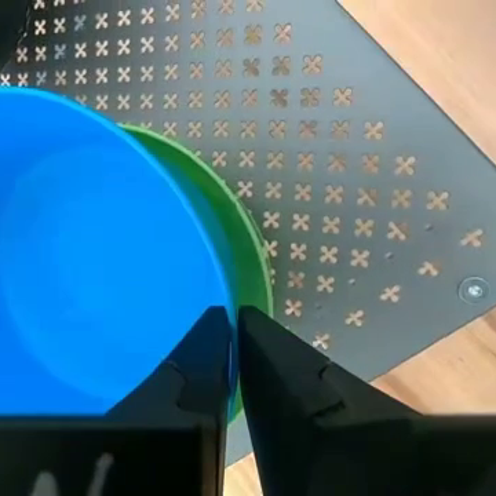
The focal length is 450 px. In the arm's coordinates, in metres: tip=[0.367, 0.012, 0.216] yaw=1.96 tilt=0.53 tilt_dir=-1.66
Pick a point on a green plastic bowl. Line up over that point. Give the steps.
Green plastic bowl: pixel (250, 269)
Spot straight below the gripper: (307, 283)
Error right in the image ≈ -0.007 m
Error up in the image ≈ 0.012 m
Image right, in the arm's axes = (cos(yaw), sin(yaw)) = (cos(1.96), sin(1.96)) = (-0.379, 0.925)
Image up, in the arm's axes = (-sin(yaw), cos(yaw)) = (-0.925, -0.379)
Move = error right × image right + error up × image up = -0.007 × (-0.379, 0.925) + 0.012 × (-0.925, -0.379) = (-0.008, -0.011) m
Goal = tip + move = (0.367, 0.012) + (-0.008, -0.011) = (0.359, 0.001) m
Distance to move = √((-0.008)² + (-0.011)²) = 0.014 m
Already lined up (within 0.02 m)? 0.014 < 0.02, so yes
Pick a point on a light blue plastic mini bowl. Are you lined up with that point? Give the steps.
Light blue plastic mini bowl: pixel (33, 255)
Spot straight below the gripper: (307, 283)
Error right in the image ≈ -0.087 m
Error up in the image ≈ 0.012 m
Image right, in the arm's axes = (cos(yaw), sin(yaw)) = (cos(1.96), sin(1.96)) = (-0.379, 0.925)
Image up, in the arm's axes = (-sin(yaw), cos(yaw)) = (-0.925, -0.379)
Move = error right × image right + error up × image up = -0.087 × (-0.379, 0.925) + 0.012 × (-0.925, -0.379) = (0.022, -0.085) m
Goal = tip + move = (0.367, 0.012) + (0.022, -0.085) = (0.389, -0.073) m
Distance to move = √(0.022² + (-0.085)²) = 0.088 m
Lined up (within 0.02 m)? 0.088 ≥ 0.02, so no
